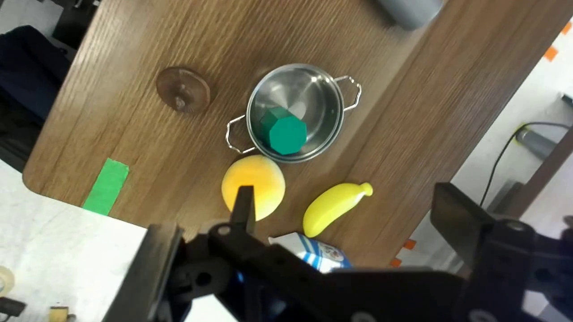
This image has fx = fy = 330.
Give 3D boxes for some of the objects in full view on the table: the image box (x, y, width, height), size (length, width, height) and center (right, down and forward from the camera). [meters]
- brown wooden disc: [156, 67, 55, 46]; [0.044, 0.035, 0.030]; [-0.089, -0.064, 0.288] m
- yellow banana: [303, 182, 70, 55]; [0.093, 0.034, 0.024]; [0.054, 0.049, 0.381] m

